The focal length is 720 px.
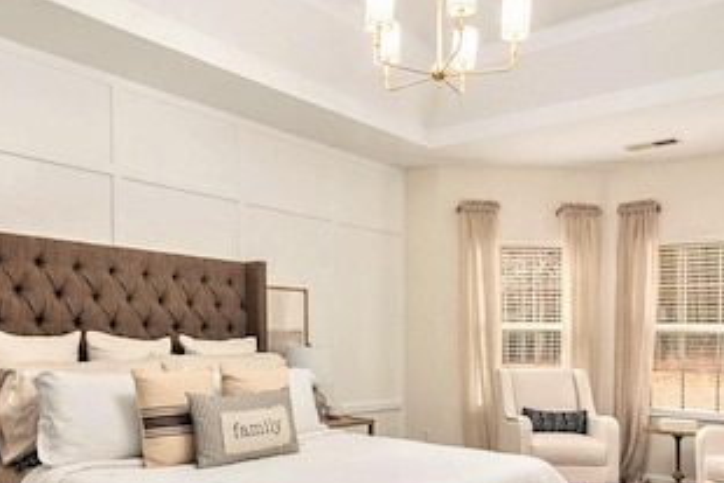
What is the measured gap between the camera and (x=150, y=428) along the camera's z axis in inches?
111

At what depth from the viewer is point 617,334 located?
19.6 ft

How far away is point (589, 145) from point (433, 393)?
2250 millimetres

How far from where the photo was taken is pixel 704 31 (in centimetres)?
435

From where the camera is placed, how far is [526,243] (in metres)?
6.25

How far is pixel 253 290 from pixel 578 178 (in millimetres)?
3212

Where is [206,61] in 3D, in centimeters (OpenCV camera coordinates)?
(-82, -91, 387)

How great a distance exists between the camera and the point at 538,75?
16.2 feet

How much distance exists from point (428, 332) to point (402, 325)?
9.2 inches

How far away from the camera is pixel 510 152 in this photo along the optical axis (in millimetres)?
5792

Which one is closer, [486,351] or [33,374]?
[33,374]

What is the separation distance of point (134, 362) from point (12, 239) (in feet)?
2.69

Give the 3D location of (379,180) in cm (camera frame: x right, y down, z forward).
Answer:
(13, -47, 601)

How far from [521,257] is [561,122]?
1601 mm

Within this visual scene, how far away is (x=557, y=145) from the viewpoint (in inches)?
218

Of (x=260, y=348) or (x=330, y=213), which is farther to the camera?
(x=330, y=213)

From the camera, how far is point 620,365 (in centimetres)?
590

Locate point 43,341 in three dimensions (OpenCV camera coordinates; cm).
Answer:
(-153, 48, 332)

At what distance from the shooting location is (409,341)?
6.10m

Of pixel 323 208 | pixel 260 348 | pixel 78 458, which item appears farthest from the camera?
pixel 323 208

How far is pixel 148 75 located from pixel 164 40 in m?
0.42

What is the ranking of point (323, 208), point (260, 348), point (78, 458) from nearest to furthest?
point (78, 458), point (260, 348), point (323, 208)

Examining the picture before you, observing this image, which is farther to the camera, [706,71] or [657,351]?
[657,351]
